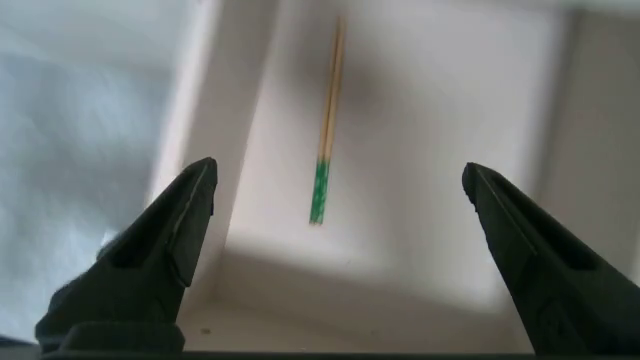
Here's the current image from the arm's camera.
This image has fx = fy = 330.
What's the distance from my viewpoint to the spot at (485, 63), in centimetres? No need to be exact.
37 cm.
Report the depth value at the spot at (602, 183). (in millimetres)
257 mm.
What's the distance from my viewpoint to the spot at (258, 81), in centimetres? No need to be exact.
38 cm.
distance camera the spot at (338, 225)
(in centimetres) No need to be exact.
37 cm.
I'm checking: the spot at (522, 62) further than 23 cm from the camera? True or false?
True.
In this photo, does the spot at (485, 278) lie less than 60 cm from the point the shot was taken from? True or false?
True.
